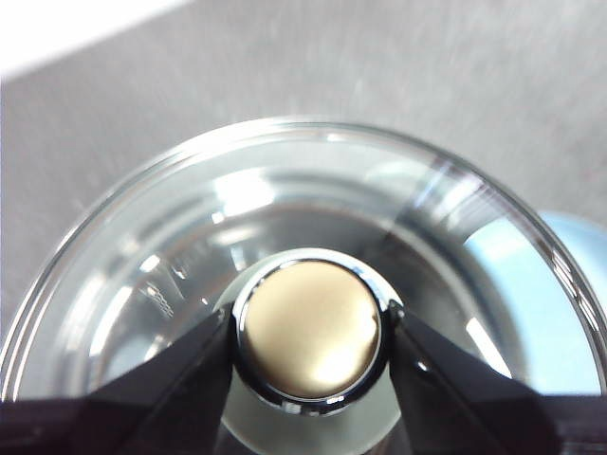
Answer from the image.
In this image, the depth of the surface at (334, 221) is roughly 193 millimetres.
The surface at (377, 431) has a depth from the camera of 125 millimetres.
Of the two, the surface at (54, 90) and the surface at (81, 300), the farther is the surface at (54, 90).
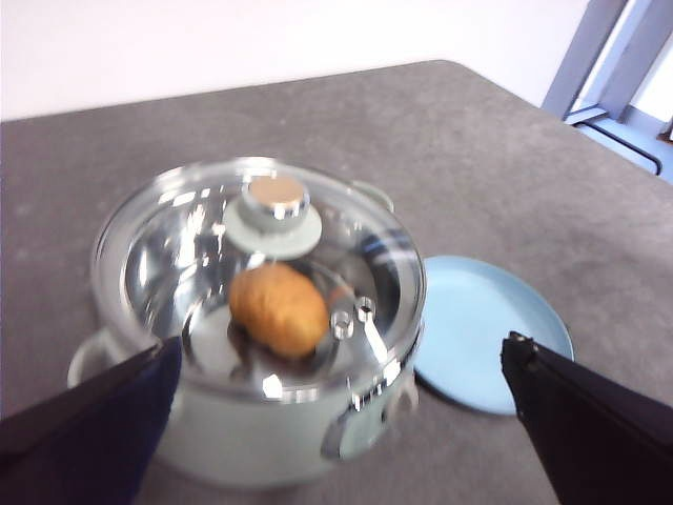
In this image, the depth of the surface at (165, 289) is roughly 387 millimetres.
The surface at (278, 489) has a depth from the camera of 371 millimetres.
Of the two, the surface at (17, 285) and the surface at (471, 270), the farther is the surface at (471, 270).
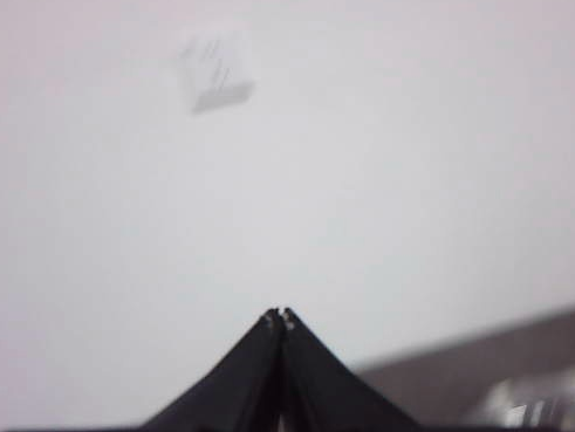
In this image, the depth of the surface at (224, 237) is roughly 792 millimetres.
The surface at (321, 370) has a depth from the camera of 97 millimetres.
